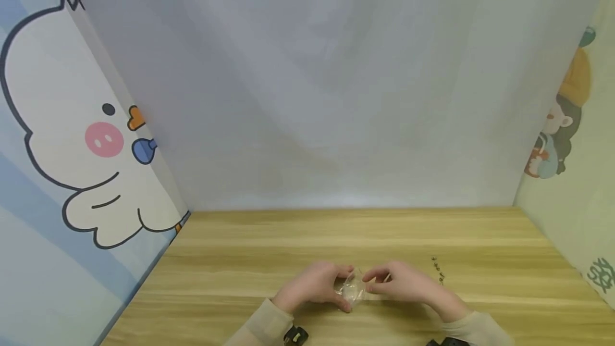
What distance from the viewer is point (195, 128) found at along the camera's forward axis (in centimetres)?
69.0

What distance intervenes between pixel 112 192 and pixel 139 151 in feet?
0.432

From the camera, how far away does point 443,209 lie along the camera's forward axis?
695mm

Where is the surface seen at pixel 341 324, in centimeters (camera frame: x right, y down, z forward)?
(5.8, 33.1, 48.5)

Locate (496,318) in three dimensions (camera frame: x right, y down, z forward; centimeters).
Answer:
(33.2, 28.8, 44.0)

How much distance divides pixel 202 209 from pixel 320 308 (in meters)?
0.511

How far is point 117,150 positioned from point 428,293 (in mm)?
724

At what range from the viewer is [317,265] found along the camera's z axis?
0.499m

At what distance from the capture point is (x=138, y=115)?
63.4cm

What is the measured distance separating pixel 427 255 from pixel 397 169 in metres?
0.250

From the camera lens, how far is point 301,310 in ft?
1.751

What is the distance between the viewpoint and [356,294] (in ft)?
1.764

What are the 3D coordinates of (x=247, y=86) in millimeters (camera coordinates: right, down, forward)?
(-166, -248, 629)

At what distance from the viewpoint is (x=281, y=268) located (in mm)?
599

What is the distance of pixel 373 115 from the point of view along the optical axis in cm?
62.3

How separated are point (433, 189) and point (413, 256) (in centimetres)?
21.8

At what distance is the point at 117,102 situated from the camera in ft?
1.885
